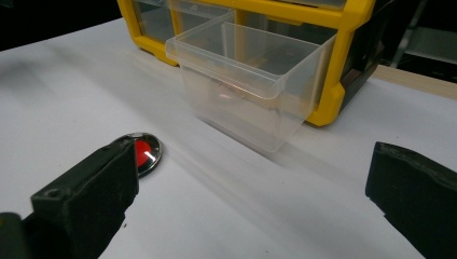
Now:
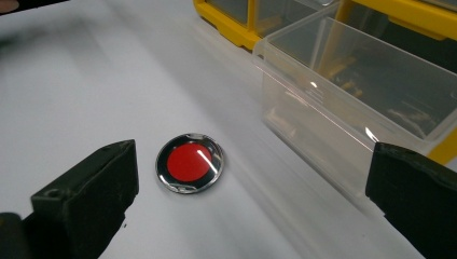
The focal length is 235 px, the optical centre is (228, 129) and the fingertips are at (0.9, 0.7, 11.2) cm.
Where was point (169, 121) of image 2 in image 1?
[112, 128]
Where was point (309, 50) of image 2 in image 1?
[221, 49]
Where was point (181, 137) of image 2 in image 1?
[124, 137]
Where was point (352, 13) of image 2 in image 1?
[248, 20]
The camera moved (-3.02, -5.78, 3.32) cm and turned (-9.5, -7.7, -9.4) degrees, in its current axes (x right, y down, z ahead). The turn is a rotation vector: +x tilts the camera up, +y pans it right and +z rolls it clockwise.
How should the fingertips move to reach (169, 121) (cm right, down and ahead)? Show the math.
Same point in image 1: (112, 128)
Lens distortion: small
Without the rotation = (112, 128) rotated by (9.5, 7.7, 9.4) degrees = (152, 74)
Shift in y = 74 − 121 = -47 px
Pixels from centre = 74 − 129 = -55 px
Depth = (focal length × move down − pixels from centre × move ahead) ÷ shift = (235 × (-5.78) − (-55) × 3.32) ÷ (-47) = (-1358.3 − (-182.6)) ÷ (-47) = -1175.7 ÷ (-47) = 25.0 cm
Right of the camera = (x − centre x) × depth ÷ focal length = (169 − 228) × 25.0 ÷ 235 = -6.3 cm
Down from the camera = (y − centre y) × depth ÷ focal length = (121 − 129) × 25.0 ÷ 235 = -0.9 cm
From the fingertips = (right, down, depth) − fingertips = (-6.3, -0.9, 25.0) − (0.9, 0.7, 11.2) = (-7.2, -1.6, 13.8) cm
Between the fingers? no
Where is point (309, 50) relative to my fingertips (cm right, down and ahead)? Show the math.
Same point in image 1: (221, 49)
Lens distortion: small
Without the rotation = (221, 49) rotated by (9.5, 7.7, 9.4) degrees = (271, 4)
Shift in y = 4 − 50 = -46 px
Pixels from centre = 4 − 129 = -125 px
Depth = (focal length × move down − pixels from centre × move ahead) ÷ shift = (235 × (-5.78) − (-125) × 3.32) ÷ (-46) = (-1358.3 − (-415)) ÷ (-46) = -943.3 ÷ (-46) = 20.5 cm
Right of the camera = (x − centre x) × depth ÷ focal length = (309 − 228) × 20.5 ÷ 235 = 7.1 cm
Down from the camera = (y − centre y) × depth ÷ focal length = (50 − 129) × 20.5 ÷ 235 = -6.9 cm
From the fingertips = (right, down, depth) − fingertips = (7.1, -6.9, 20.5) − (0.9, 0.7, 11.2) = (6.2, -7.6, 9.3) cm
Between the fingers? no
